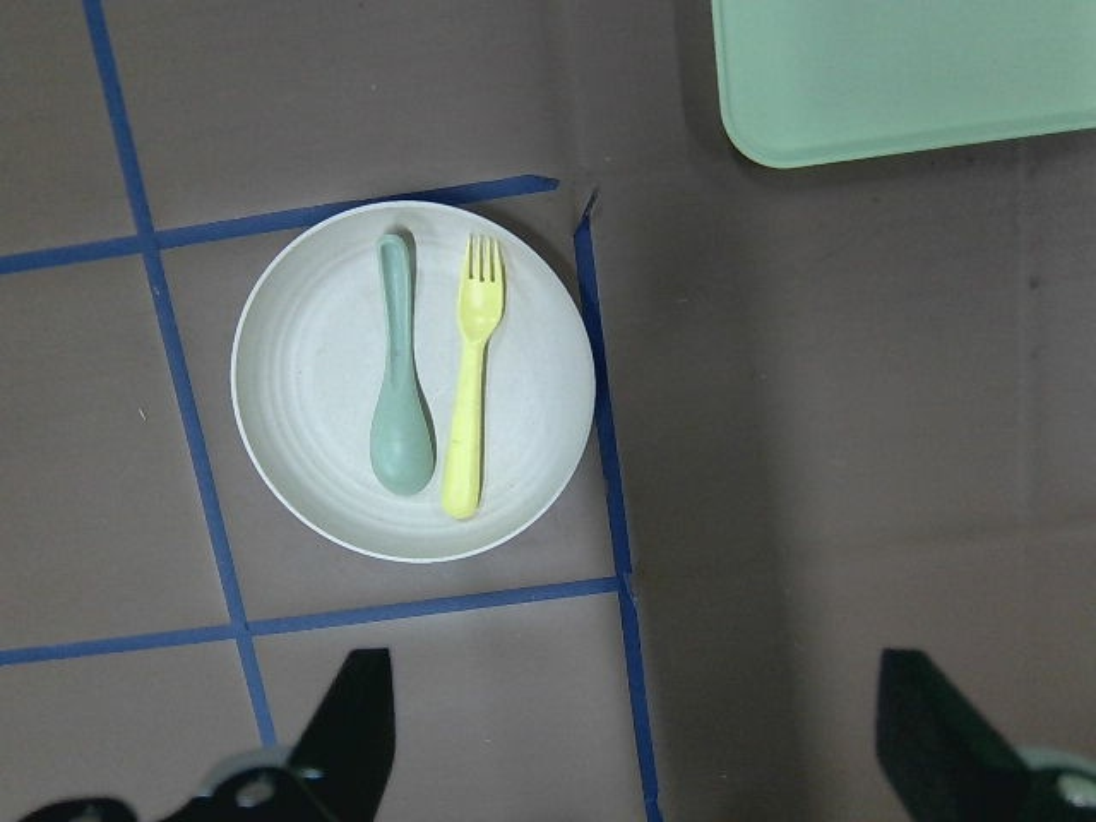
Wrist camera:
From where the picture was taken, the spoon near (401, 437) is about 45.3 centimeters away.
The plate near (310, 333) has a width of 19.9 centimeters.
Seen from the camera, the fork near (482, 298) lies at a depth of 43.3 centimeters.
